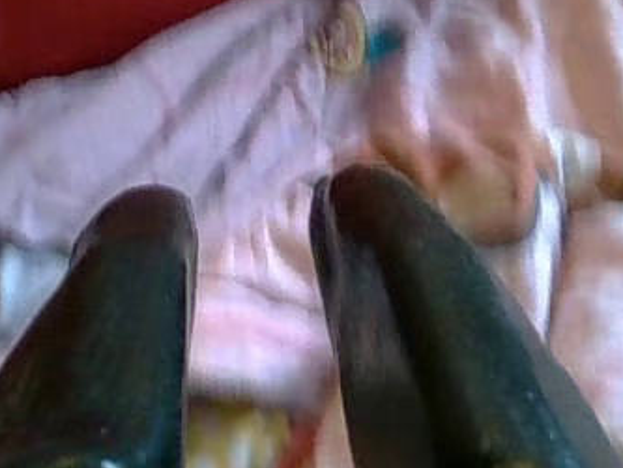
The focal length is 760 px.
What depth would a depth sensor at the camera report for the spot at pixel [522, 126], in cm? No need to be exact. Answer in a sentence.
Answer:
The spot at pixel [522, 126] sits about 53 centimetres away.
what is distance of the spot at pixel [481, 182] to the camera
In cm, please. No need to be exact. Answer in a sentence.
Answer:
It's about 40 centimetres away.
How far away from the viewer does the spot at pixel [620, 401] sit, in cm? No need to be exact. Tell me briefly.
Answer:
Around 32 centimetres.
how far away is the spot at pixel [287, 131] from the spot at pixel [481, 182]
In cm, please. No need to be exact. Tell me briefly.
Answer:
roughly 18 centimetres
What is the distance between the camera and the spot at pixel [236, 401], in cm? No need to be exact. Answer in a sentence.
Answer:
It's about 37 centimetres away.
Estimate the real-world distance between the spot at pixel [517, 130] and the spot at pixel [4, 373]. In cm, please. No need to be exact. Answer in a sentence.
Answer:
That's roughly 50 centimetres.
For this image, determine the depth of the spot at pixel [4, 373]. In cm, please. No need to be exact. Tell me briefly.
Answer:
Maybe 6 centimetres.
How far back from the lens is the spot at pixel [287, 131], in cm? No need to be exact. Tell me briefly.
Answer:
About 53 centimetres from the camera.
